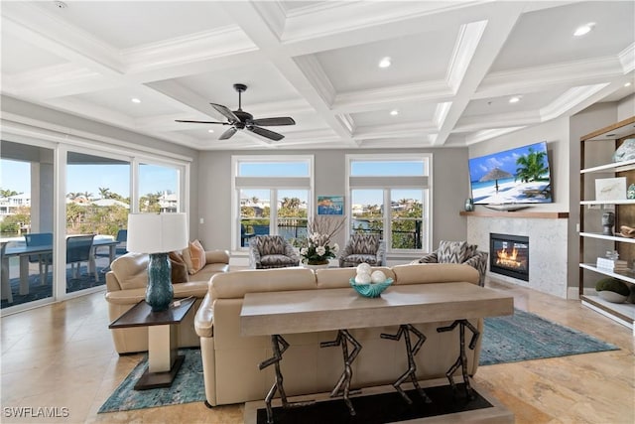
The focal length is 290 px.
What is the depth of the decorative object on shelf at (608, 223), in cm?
397.3
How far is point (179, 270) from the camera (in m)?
3.109
